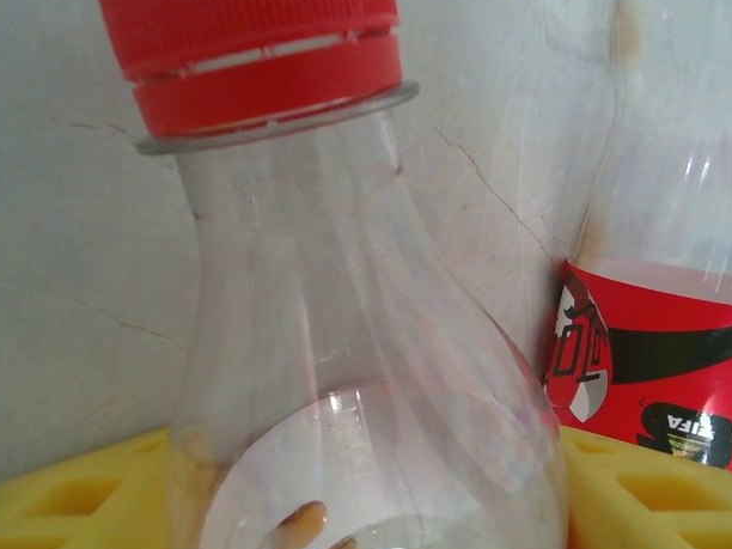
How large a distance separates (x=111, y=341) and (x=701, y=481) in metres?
0.093

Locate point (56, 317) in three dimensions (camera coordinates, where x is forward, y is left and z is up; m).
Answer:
(0.072, 0.048, -0.007)

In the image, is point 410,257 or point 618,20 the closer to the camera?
point 410,257

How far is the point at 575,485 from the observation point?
2.81 inches

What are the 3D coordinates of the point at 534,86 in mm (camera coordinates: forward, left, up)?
(131, -47, 53)

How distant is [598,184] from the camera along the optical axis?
16.6 centimetres

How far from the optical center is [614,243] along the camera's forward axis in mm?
182

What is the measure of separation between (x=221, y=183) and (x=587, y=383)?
0.115 meters

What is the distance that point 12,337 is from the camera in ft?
0.227

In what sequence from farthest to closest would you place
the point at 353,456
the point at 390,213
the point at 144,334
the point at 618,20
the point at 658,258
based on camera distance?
the point at 658,258, the point at 618,20, the point at 390,213, the point at 144,334, the point at 353,456

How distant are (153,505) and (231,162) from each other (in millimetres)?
53

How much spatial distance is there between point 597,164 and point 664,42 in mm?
57

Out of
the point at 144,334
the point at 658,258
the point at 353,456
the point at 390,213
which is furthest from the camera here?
the point at 658,258

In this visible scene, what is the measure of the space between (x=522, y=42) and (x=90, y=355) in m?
0.124

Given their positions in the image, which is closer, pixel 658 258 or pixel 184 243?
pixel 184 243

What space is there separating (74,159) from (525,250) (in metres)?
0.122

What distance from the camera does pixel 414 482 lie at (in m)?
0.061

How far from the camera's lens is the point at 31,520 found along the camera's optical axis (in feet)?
0.193

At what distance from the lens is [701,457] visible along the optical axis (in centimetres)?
11.8

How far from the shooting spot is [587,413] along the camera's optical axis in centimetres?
13.4

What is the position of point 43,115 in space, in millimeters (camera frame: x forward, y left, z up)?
(65, 46, 23)

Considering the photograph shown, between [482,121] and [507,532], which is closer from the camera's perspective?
[507,532]

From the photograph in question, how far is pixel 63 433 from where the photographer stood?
76 mm
